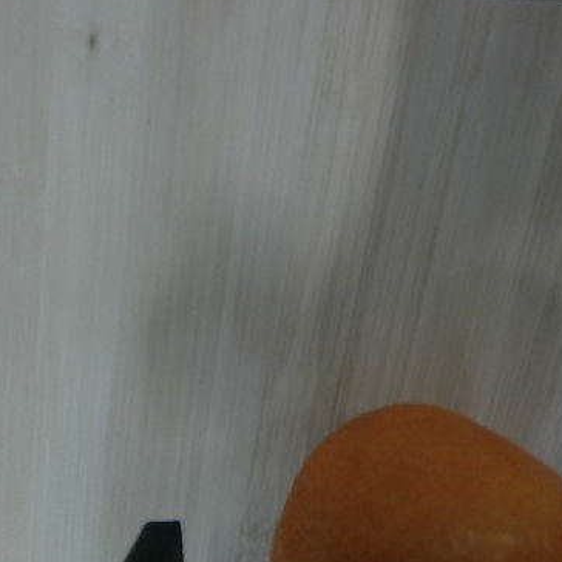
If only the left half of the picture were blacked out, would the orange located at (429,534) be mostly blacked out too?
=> no
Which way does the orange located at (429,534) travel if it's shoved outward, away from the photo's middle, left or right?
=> right
